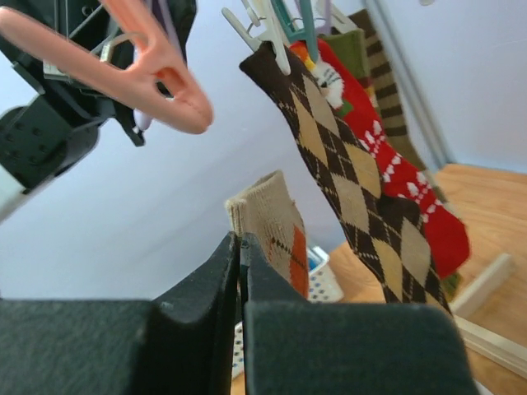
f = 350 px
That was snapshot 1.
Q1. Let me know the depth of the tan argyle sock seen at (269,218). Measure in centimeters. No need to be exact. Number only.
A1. 16

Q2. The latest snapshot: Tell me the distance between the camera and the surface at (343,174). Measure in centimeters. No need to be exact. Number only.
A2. 22

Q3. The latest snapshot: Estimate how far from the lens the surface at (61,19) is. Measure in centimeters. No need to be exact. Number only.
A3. 20

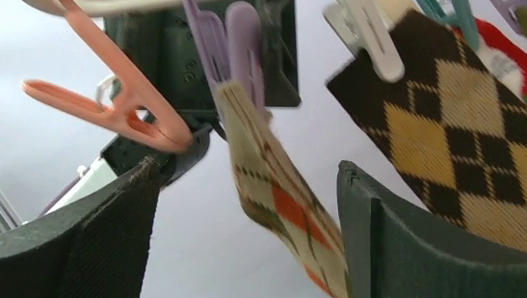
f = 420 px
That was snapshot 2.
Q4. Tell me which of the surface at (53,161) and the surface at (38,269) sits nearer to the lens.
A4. surface at (38,269)

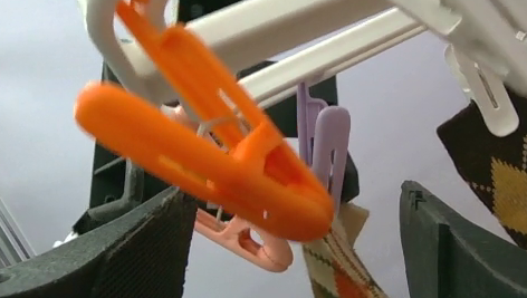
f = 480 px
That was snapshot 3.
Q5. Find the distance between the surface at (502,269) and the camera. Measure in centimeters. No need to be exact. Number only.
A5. 8

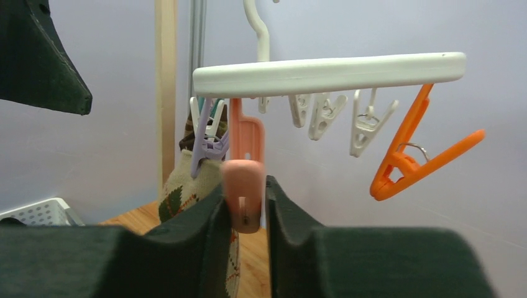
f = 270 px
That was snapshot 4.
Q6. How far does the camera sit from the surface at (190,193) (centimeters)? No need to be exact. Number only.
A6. 20

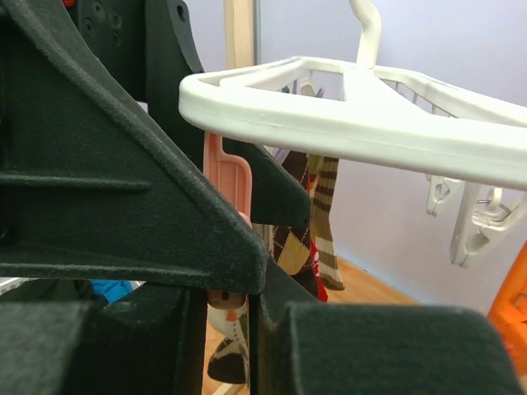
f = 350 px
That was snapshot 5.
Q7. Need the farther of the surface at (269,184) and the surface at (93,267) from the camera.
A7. surface at (269,184)

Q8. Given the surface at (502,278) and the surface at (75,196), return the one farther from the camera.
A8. surface at (502,278)

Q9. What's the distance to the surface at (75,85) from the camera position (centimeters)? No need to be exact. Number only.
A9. 8

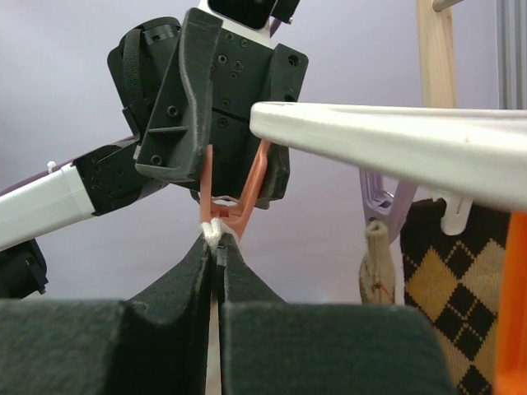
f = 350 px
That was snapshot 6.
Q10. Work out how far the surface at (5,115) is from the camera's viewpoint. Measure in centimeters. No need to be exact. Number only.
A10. 65

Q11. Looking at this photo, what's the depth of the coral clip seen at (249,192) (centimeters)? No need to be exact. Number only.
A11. 17

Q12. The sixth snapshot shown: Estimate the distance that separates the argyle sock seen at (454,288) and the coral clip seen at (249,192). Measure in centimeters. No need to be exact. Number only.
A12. 15

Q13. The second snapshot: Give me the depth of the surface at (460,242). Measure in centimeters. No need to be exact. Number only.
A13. 8

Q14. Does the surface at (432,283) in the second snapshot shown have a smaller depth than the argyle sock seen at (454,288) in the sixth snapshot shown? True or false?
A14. true

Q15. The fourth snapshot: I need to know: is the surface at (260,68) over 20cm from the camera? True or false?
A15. false

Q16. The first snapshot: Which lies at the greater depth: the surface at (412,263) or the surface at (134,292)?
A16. surface at (134,292)

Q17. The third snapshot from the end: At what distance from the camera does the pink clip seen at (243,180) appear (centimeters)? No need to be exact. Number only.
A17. 11

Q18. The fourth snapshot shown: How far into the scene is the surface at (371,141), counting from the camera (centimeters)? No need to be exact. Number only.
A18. 54

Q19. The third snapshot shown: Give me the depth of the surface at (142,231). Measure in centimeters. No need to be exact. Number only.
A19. 11

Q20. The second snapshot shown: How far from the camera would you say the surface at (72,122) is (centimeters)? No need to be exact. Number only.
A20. 76

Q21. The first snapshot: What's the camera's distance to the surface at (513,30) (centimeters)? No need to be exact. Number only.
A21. 53

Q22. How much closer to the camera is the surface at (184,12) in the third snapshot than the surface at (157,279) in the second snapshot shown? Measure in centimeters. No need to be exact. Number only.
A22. 48

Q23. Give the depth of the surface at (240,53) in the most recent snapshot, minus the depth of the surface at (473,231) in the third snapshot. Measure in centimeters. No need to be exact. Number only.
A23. 12

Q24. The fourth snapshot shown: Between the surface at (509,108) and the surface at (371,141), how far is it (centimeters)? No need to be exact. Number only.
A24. 21

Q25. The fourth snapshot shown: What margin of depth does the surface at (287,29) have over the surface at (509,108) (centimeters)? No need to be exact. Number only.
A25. 21

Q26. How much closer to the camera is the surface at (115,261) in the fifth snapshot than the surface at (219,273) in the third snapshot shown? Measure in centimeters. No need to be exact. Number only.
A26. 69

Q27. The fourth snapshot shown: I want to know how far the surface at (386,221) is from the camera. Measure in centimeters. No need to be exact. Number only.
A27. 55

